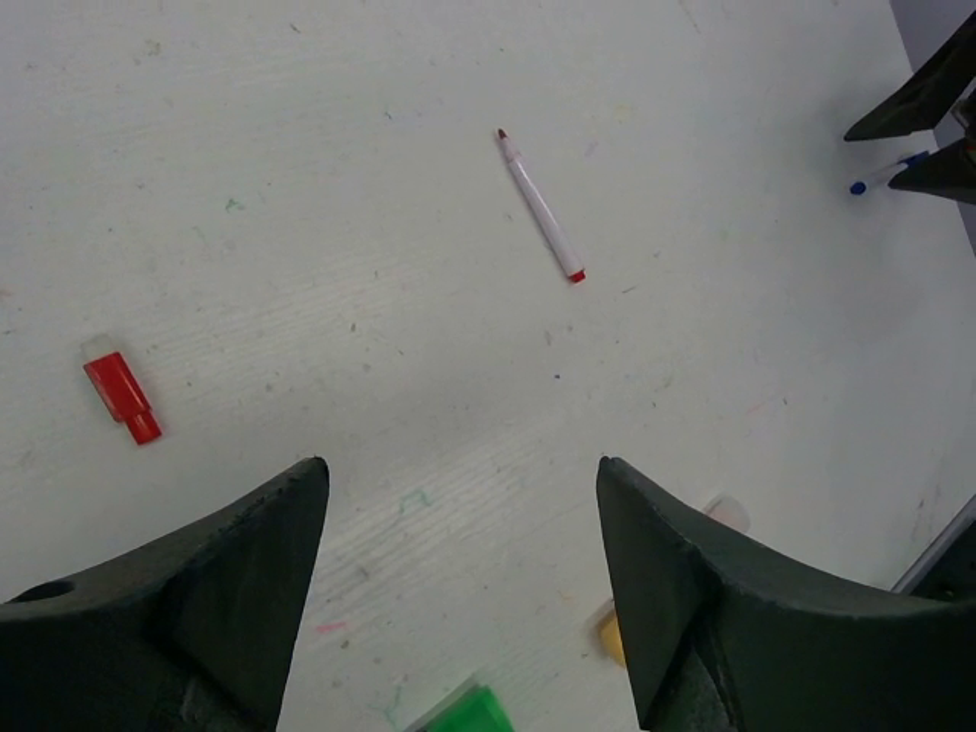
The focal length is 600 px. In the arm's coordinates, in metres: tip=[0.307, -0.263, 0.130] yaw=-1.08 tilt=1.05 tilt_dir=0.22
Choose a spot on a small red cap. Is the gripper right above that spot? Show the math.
Small red cap: pixel (121, 395)
Spot straight below the gripper: (353, 465)
Gap right in the image ≈ -0.087 m
Gap up in the image ≈ 0.024 m
Image right, in the arm's axes = (cos(yaw), sin(yaw)) = (cos(-1.08), sin(-1.08)) = (0.471, -0.882)
Image up, in the arm's axes = (-sin(yaw), cos(yaw)) = (0.882, 0.471)
Move = gap right × image right + gap up × image up = -0.087 × (0.471, -0.882) + 0.024 × (0.882, 0.471) = (-0.020, 0.088) m
New position = tip + move = (0.307, -0.263) + (-0.020, 0.088) = (0.287, -0.175) m
Length of the move = √((-0.020)² + 0.088²) = 0.090 m
Lined up (within 0.02 m)? 0.090 ≥ 0.02, so no
